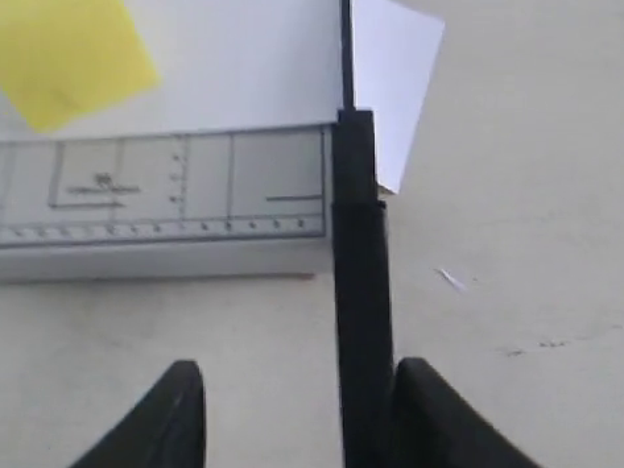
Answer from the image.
With depth held fixed, what translation aligns the gripper with the white paper at 396,38? Use millimeters.

To center the white paper at 396,38 on the tool axis, the gripper moves 53 mm to the right and 48 mm up.

Ignoring left-right and up-down, how far ahead of the fingers along the gripper's axis is the white paper at 396,38? Use millimeters.

Moving straight along its axis, the tool tip reaches the level of the white paper at 396,38 after 252 mm.

